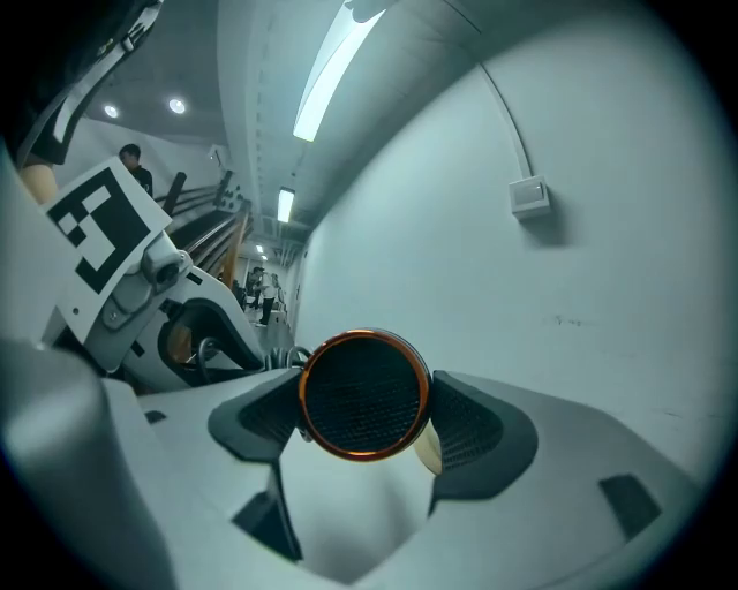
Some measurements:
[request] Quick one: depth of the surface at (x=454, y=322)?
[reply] about 44.6 cm
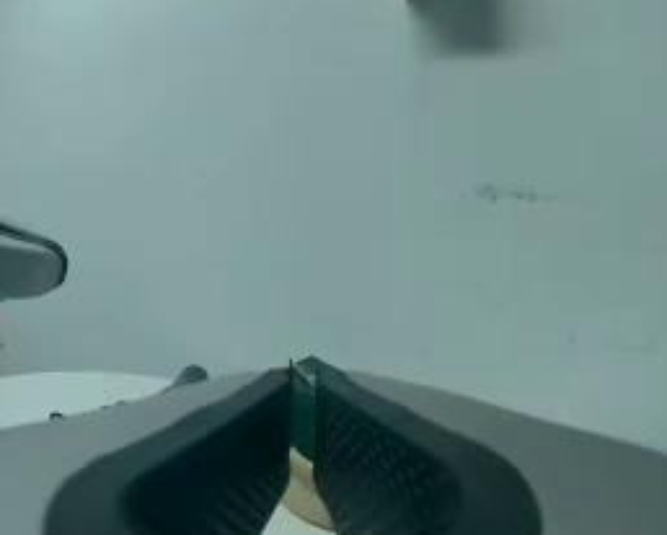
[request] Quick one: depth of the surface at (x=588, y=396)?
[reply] about 37.9 cm
